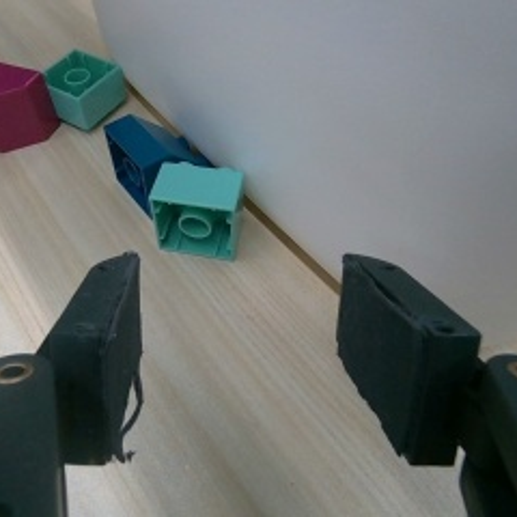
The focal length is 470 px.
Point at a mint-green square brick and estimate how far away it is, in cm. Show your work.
Location: (194, 197)
Endpoints: (150, 205), (240, 215)
Apparent size = sqrt((240 - 150)^2 + (215 - 205)^2) = 91 px
Physical size ≈ 3.4 cm
Distance = focal length * physical size / apparent size = 470 * 3.4 / 91 = 17.6 cm
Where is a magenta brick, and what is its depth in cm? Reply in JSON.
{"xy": [1, 100], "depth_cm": 21.2}
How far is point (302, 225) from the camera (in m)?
0.168
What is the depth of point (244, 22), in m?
0.139
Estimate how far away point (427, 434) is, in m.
0.073
